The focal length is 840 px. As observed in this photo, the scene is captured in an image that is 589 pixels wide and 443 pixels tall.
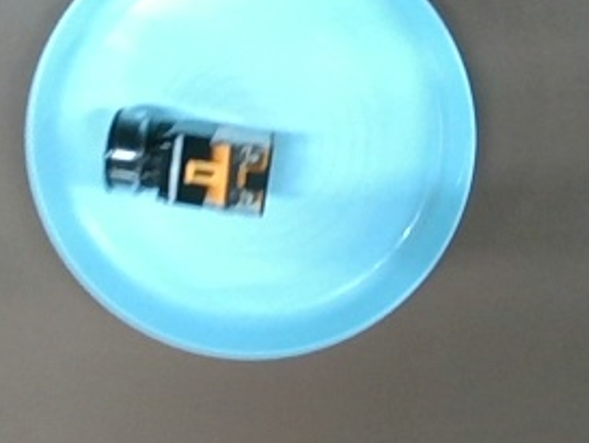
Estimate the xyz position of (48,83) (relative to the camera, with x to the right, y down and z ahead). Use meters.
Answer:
(-0.101, -0.056, 0.340)

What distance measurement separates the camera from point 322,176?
366 millimetres

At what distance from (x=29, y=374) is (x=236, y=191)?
150mm

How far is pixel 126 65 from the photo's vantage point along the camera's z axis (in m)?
0.346

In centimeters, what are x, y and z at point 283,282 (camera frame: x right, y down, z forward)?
(-0.5, 2.8, 38.0)

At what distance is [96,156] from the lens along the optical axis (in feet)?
1.169

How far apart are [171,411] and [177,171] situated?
13.6 cm

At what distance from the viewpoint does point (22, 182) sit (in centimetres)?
36.8

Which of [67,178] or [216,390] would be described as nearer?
[67,178]

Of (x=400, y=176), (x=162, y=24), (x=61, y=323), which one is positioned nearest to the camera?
(x=162, y=24)

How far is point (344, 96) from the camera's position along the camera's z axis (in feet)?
1.164

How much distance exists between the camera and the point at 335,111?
35.7cm

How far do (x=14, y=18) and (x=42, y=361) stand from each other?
0.159 metres

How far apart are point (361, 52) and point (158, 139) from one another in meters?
0.091

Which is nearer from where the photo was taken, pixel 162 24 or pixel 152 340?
pixel 162 24

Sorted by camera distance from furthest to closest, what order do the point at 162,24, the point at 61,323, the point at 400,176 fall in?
the point at 61,323
the point at 400,176
the point at 162,24

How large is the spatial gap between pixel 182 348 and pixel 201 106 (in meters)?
0.117

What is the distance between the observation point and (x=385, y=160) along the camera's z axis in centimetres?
36.3

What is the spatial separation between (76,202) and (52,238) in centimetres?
1.9

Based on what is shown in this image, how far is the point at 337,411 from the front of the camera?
407 millimetres

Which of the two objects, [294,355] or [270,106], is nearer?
[270,106]

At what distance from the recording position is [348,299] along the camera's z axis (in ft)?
1.239

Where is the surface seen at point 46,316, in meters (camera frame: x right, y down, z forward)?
(-0.116, 0.045, 0.388)
